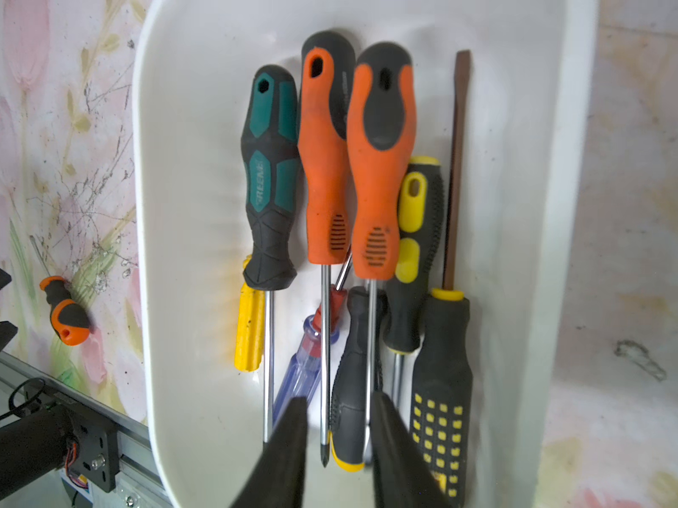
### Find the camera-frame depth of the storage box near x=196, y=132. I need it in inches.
5.9

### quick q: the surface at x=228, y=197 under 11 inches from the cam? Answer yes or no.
yes

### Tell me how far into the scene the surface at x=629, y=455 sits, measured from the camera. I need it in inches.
4.7

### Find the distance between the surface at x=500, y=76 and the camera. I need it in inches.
4.8

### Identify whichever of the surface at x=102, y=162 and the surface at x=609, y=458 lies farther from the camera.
surface at x=102, y=162

